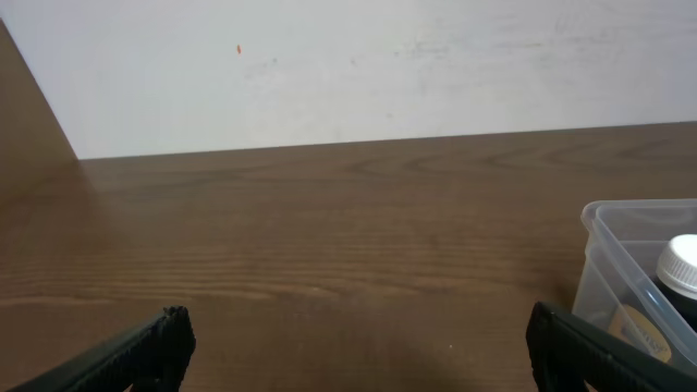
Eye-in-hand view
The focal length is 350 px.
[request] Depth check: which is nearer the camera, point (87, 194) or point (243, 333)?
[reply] point (243, 333)
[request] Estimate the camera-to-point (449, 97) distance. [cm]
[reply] 57.5 cm
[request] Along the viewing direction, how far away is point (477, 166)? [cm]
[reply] 51.5 cm
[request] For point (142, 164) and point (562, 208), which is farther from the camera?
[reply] point (142, 164)
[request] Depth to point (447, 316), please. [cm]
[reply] 29.7 cm
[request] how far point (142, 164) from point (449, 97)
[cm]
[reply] 54.0 cm
